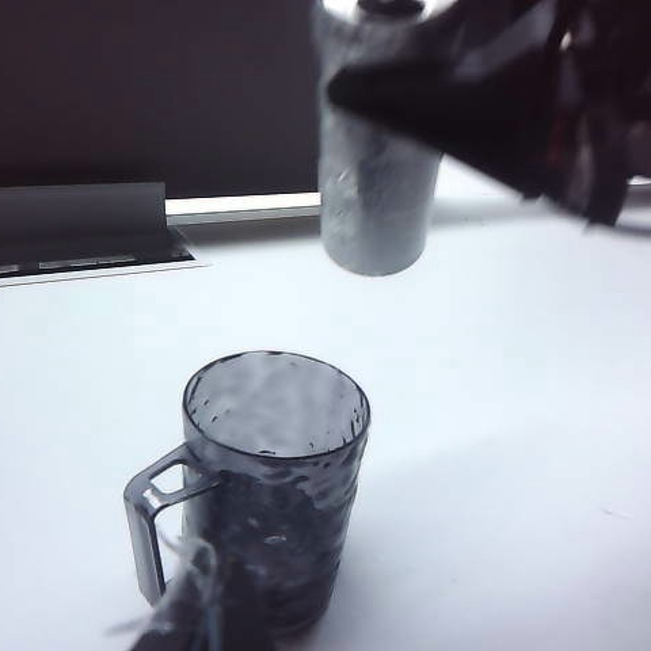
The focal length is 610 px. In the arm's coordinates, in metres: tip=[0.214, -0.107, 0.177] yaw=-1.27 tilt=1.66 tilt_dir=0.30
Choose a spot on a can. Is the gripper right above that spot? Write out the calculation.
Can: pixel (373, 210)
Where the gripper would land: below the picture
Error right in the picture ≈ 0.051 m
Error up in the picture ≈ 0.205 m
Picture right, in the arm's axes = (cos(yaw), sin(yaw)) = (cos(-1.27), sin(-1.27)) = (0.296, -0.955)
Picture up, in the arm's axes = (-sin(yaw), cos(yaw)) = (0.955, 0.296)
Move = error right × picture right + error up × picture up = 0.051 × (0.296, -0.955) + 0.205 × (0.955, 0.296) = (0.211, 0.012) m
New position = tip + move = (0.214, -0.107) + (0.211, 0.012) = (0.425, -0.095) m
Length of the move = √(0.211² + 0.012²) = 0.211 m
Lined up (within 0.02 m)? 0.211 ≥ 0.02, so no
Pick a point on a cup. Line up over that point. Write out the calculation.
Cup: pixel (275, 475)
Where the gripper would land: below the picture
Error right in the picture ≈ 0.010 m
Error up in the picture ≈ 0.107 m
Picture right, in the arm's axes = (cos(yaw), sin(yaw)) = (cos(-1.27), sin(-1.27)) = (0.296, -0.955)
Picture up, in the arm's axes = (-sin(yaw), cos(yaw)) = (0.955, 0.296)
Move = error right × picture right + error up × picture up = 0.010 × (0.296, -0.955) + 0.107 × (0.955, 0.296) = (0.105, 0.022) m
New position = tip + move = (0.214, -0.107) + (0.105, 0.022) = (0.319, -0.085) m
Length of the move = √(0.105² + 0.022²) = 0.107 m
Lined up before moving (within 0.02 m)? 0.107 ≥ 0.02, so no
